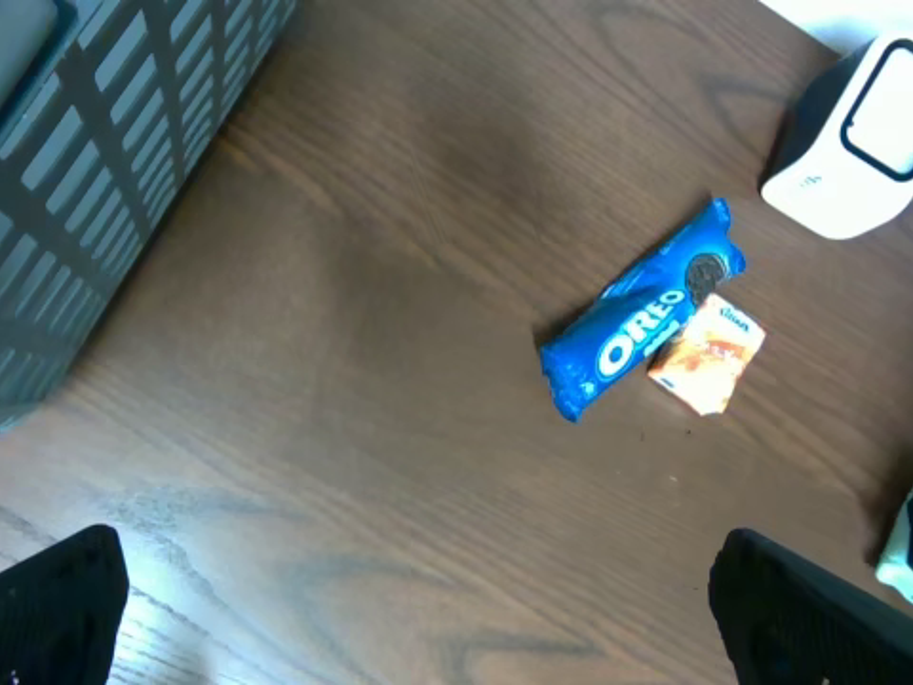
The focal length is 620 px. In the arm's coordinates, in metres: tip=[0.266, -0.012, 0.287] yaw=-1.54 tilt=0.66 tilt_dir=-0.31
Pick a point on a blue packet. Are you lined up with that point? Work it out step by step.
Blue packet: pixel (649, 301)
Spot straight below the gripper: (290, 471)
Error right in the picture: about 0.230 m
Error up in the picture: about 0.113 m
Picture right, in the arm's axes = (cos(yaw), sin(yaw)) = (cos(-1.54), sin(-1.54)) = (0.031, -1.000)
Picture up, in the arm's axes = (-sin(yaw), cos(yaw)) = (1.000, 0.031)
Move = error right * picture right + error up * picture up = 0.230 * (0.031, -1.000) + 0.113 * (1.000, 0.031) = (0.120, -0.226) m
New position = tip + move = (0.266, -0.012) + (0.120, -0.226) = (0.386, -0.238) m
Length of the move = sqrt(0.120^2 + (-0.226)^2) = 0.256 m
Lined up (within 0.02 m)? 0.256 >= 0.02, so no
